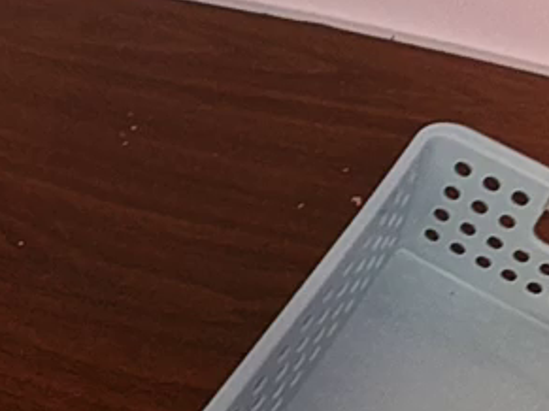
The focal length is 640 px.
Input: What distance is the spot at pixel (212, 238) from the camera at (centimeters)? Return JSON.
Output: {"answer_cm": 32.9}
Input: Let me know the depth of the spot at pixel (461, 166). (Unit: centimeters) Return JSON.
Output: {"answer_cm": 28.2}
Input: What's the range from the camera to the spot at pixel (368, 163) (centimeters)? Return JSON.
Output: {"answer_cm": 37.5}
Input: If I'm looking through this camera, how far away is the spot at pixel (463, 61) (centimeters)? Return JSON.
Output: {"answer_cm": 45.1}
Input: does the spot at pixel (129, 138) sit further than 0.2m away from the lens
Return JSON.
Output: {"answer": true}
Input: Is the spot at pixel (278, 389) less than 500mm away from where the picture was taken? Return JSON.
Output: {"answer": true}
